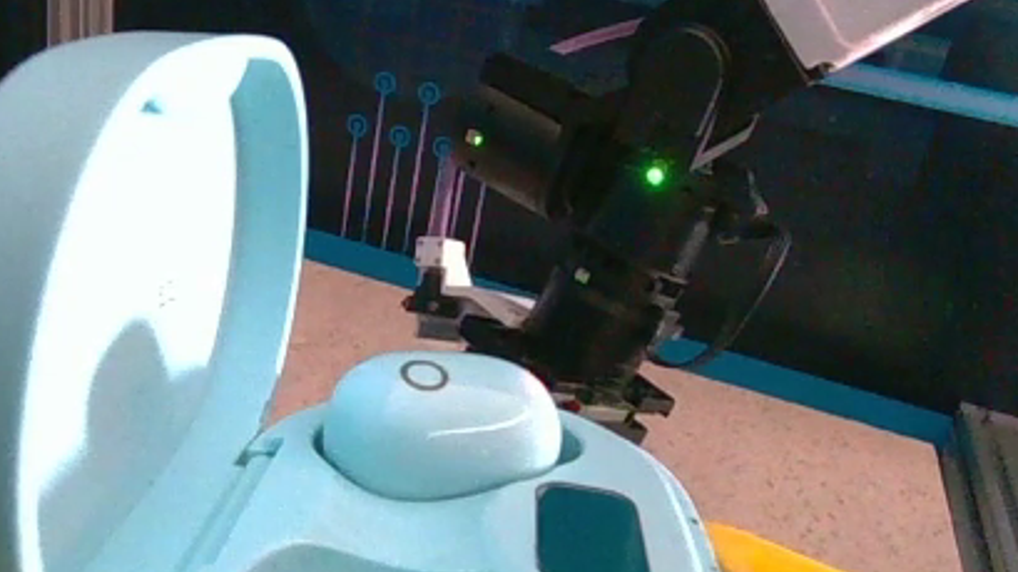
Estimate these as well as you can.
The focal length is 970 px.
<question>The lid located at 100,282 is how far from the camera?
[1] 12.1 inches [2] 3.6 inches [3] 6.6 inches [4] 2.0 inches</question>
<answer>[2] 3.6 inches</answer>
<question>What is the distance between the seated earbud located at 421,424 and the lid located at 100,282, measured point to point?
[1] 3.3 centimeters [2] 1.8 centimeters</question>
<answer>[1] 3.3 centimeters</answer>
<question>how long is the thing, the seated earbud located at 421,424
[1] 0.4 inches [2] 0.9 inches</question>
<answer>[2] 0.9 inches</answer>
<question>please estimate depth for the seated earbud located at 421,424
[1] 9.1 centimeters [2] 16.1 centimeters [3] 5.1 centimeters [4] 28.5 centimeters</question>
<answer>[1] 9.1 centimeters</answer>
